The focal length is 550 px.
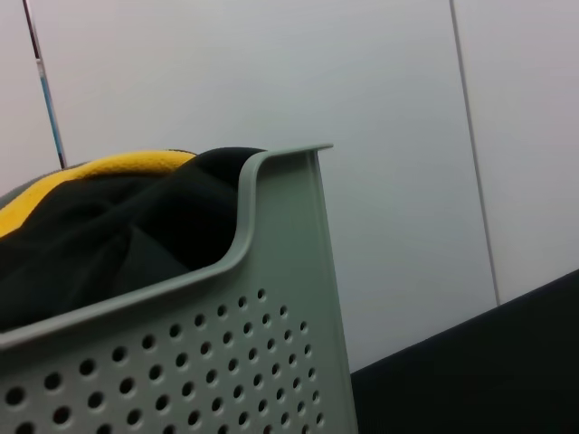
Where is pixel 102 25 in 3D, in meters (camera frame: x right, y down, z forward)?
(-0.142, -0.153, 0.437)

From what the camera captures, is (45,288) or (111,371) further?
(45,288)

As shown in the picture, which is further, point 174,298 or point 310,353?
point 310,353

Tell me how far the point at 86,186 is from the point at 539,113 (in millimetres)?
558

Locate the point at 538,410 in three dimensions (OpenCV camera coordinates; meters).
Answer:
(0.188, 0.141, 0.411)

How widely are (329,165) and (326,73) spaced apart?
87 mm

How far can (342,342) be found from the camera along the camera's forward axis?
0.851 feet

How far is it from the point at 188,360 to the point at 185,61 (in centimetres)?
33.5

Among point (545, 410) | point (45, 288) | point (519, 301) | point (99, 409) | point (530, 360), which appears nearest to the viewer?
point (99, 409)

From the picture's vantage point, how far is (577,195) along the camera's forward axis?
27.46 inches

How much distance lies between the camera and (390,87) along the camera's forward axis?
0.563 meters

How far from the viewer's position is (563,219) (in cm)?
68.2

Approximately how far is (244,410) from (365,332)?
1.142 ft

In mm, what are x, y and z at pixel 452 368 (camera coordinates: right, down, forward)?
(153, 134, 502)

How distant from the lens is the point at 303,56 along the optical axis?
517mm

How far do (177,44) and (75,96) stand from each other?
9.5 centimetres

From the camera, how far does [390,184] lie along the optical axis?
0.561m

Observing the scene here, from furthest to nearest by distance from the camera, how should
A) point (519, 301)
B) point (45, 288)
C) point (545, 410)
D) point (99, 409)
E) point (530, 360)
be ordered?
point (519, 301)
point (530, 360)
point (545, 410)
point (45, 288)
point (99, 409)

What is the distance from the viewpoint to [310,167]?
0.249 meters

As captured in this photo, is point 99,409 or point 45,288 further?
point 45,288

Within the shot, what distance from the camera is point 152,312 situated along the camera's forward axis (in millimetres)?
180

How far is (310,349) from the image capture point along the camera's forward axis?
0.238 metres

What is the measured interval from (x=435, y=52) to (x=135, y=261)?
492mm
